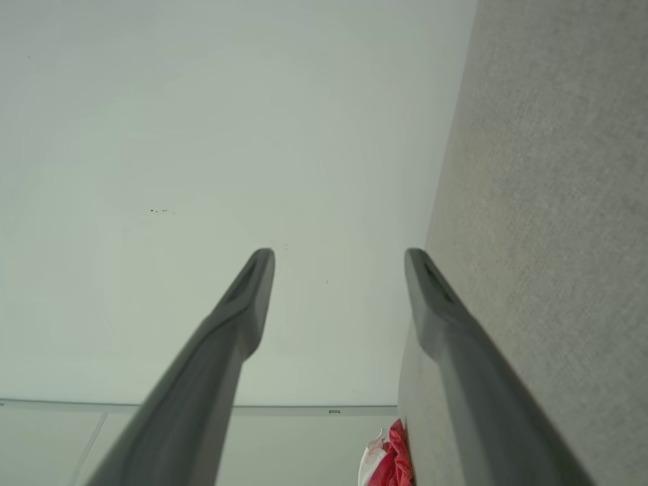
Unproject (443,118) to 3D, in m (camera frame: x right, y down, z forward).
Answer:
(0.202, -0.211, 0.546)

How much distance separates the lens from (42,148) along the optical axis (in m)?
0.615

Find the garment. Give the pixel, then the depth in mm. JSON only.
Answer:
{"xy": [389, 462], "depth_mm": 564}

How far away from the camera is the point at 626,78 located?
135 mm

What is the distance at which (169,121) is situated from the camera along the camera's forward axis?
57.8 centimetres

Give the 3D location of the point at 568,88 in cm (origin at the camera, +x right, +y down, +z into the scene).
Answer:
(13.4, -8.5, 17.2)

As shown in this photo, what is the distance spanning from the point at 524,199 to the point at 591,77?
0.080m

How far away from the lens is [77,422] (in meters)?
1.003

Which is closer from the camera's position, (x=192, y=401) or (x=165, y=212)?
(x=192, y=401)

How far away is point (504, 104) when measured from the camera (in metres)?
0.241

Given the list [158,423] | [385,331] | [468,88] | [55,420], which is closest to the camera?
[158,423]

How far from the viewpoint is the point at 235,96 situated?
54.5 cm

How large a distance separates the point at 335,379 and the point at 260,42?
36.75 inches

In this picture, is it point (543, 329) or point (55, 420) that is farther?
point (55, 420)

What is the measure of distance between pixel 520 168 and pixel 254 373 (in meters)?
1.002

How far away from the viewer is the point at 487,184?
268 millimetres

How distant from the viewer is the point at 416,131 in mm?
562

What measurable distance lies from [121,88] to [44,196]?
317 millimetres
